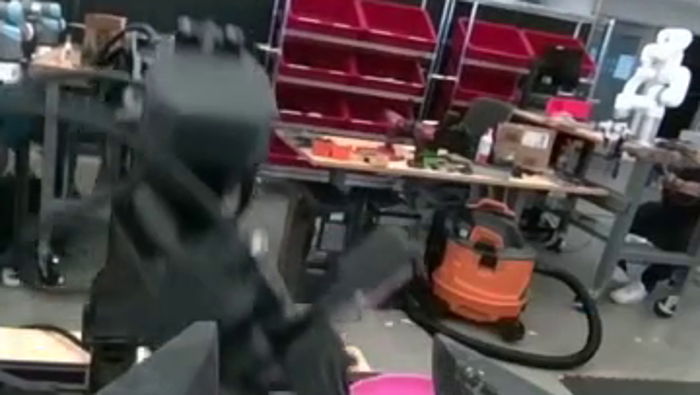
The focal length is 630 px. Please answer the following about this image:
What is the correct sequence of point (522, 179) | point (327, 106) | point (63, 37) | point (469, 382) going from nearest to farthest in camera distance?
1. point (469, 382)
2. point (63, 37)
3. point (522, 179)
4. point (327, 106)

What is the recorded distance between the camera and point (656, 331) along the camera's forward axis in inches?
140.63

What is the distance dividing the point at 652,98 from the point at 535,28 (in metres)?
1.975

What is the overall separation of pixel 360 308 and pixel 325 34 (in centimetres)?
413.1

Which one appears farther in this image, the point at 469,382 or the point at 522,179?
the point at 522,179

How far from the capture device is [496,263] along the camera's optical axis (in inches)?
119.96

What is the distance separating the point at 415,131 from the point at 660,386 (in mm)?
1668

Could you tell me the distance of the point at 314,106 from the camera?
435.4 cm

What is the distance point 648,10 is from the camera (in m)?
5.470

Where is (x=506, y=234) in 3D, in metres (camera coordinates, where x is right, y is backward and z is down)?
(0.732, -3.162, 0.182)

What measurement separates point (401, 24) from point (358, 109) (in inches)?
25.22

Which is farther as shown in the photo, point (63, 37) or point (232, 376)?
point (63, 37)

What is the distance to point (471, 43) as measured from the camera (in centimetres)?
474.5

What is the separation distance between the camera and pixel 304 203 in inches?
125.88

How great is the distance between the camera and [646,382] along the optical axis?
116.81 inches

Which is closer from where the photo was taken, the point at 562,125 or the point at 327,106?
the point at 562,125

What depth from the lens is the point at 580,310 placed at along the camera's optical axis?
11.738 feet

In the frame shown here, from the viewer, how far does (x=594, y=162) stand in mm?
3863

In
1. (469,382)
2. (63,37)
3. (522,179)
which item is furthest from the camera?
(522,179)

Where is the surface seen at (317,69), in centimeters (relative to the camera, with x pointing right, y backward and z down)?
(-23.3, -430.8, -85.6)

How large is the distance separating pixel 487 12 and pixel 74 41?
314.8 centimetres

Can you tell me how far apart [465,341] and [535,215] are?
1.487m

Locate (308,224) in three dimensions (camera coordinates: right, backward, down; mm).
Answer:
(-213, -3077, 134)
